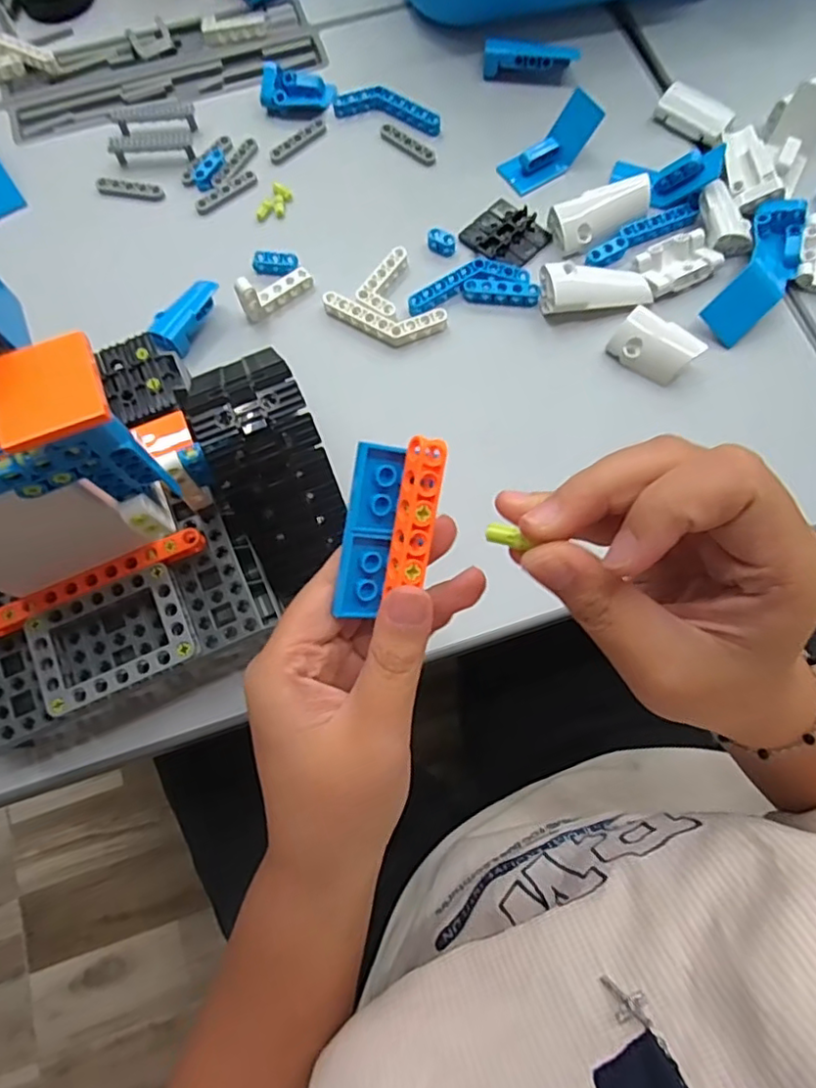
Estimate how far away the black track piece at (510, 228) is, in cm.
41.3
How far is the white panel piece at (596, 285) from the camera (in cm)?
38.7
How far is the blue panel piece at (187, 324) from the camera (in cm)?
39.1
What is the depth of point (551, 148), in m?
0.415
